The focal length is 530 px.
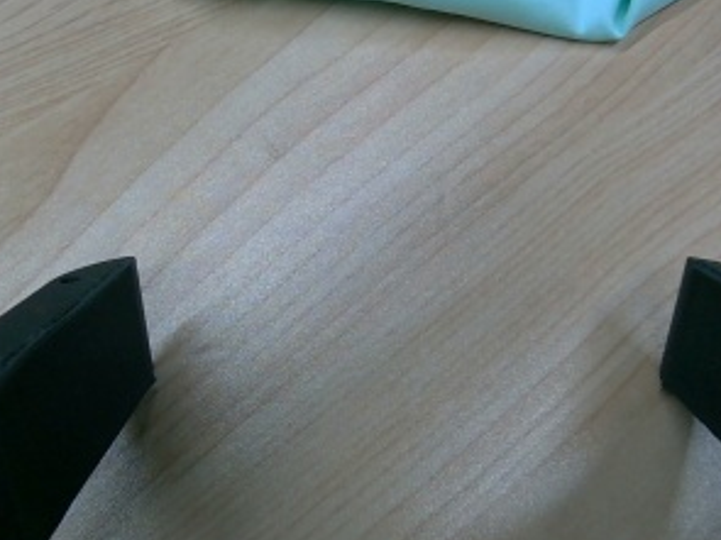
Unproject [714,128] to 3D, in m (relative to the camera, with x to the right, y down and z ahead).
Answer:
(0.081, -0.032, 0.120)

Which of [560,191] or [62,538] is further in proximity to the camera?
[560,191]

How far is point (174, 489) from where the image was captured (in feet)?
0.29

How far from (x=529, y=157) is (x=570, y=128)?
0.01 m

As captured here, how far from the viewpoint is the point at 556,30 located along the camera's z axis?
5.08 inches

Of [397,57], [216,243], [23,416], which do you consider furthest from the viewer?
[397,57]

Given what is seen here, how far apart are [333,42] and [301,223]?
5.1cm

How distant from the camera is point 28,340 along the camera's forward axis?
5.8 centimetres

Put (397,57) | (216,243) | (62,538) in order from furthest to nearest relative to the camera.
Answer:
(397,57) > (216,243) > (62,538)

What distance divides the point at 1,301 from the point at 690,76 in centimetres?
15.9

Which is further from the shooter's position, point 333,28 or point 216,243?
point 333,28

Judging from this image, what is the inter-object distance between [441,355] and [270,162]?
55 millimetres

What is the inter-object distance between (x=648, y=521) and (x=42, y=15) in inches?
6.82

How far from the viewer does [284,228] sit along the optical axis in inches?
4.28

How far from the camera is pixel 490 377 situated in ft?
0.32

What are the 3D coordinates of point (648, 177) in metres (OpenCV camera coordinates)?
(0.062, -0.020, 0.114)

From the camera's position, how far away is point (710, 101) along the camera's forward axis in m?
0.12

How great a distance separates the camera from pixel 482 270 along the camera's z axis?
10.5 centimetres

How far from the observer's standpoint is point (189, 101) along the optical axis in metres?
0.12

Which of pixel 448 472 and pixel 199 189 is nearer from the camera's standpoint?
pixel 448 472

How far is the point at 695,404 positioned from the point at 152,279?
3.82 inches

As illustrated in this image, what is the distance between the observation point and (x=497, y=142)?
0.387 ft

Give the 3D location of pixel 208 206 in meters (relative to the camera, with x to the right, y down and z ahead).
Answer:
(-0.032, -0.013, 0.111)
